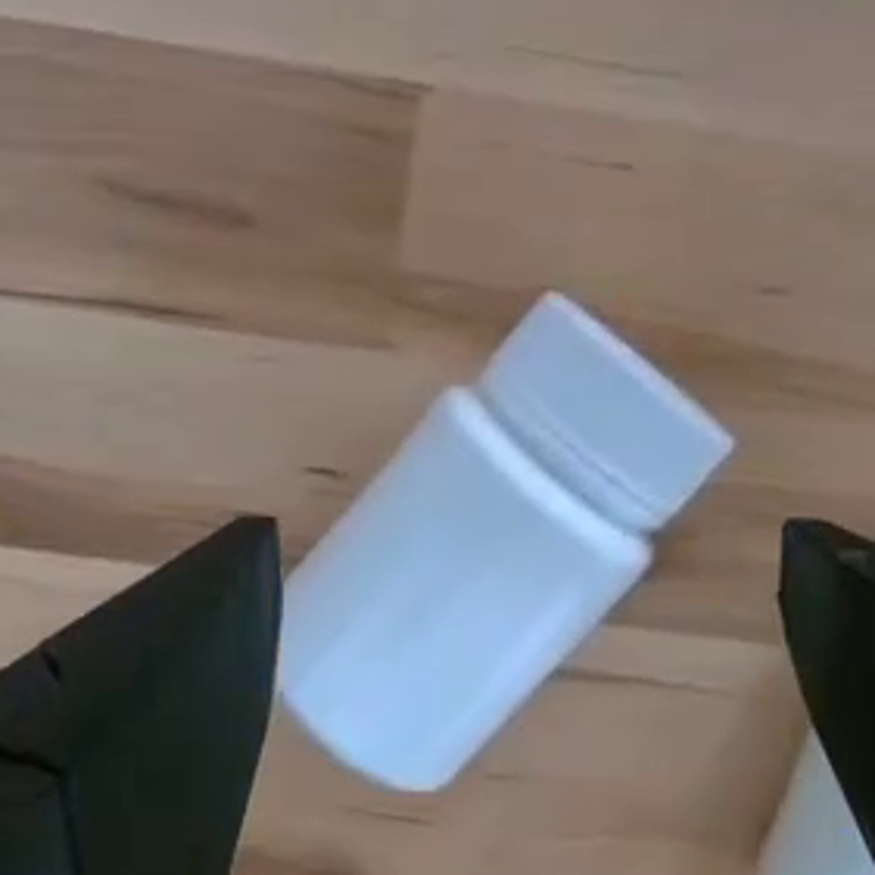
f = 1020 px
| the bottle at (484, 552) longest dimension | 72 millimeters |
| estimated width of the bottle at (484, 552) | 39 millimeters |
